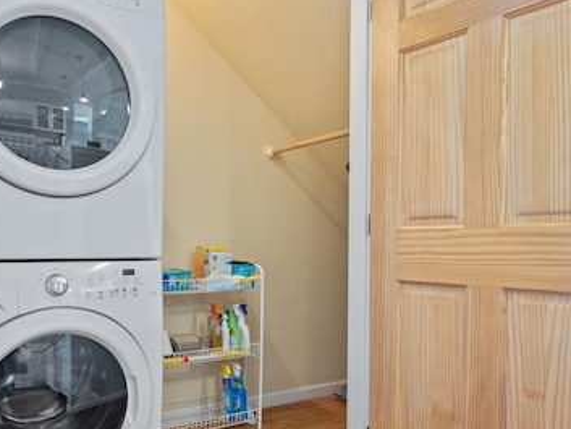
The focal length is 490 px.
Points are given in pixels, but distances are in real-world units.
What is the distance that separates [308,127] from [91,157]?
5.08ft

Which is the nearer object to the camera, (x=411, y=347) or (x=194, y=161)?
(x=411, y=347)

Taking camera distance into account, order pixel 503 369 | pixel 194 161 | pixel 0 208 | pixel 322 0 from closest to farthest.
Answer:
pixel 0 208 < pixel 503 369 < pixel 322 0 < pixel 194 161

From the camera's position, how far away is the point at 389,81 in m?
1.70

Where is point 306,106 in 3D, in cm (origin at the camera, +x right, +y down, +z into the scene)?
(9, -55, 258)

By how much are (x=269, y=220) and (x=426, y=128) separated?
128 cm

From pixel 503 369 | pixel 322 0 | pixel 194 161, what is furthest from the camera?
pixel 194 161

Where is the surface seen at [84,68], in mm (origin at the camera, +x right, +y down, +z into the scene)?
(-577, -418, 1365)

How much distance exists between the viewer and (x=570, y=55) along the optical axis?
1338 mm

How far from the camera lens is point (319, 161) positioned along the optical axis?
2928 mm

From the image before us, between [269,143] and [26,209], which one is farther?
[269,143]

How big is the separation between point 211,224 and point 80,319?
4.21 ft

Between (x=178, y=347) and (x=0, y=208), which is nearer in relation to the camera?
(x=0, y=208)

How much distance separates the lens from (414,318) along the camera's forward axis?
5.26 feet

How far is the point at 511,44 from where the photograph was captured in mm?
1443

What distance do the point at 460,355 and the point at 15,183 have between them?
1.32m

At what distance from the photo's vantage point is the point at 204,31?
2.46m

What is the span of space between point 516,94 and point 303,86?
121 cm

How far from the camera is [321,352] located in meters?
2.96

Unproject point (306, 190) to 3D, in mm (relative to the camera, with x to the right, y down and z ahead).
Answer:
(105, -137, 2925)

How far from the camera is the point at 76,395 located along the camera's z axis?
1.31 m

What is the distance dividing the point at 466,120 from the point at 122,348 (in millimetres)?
1172

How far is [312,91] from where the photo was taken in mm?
2466
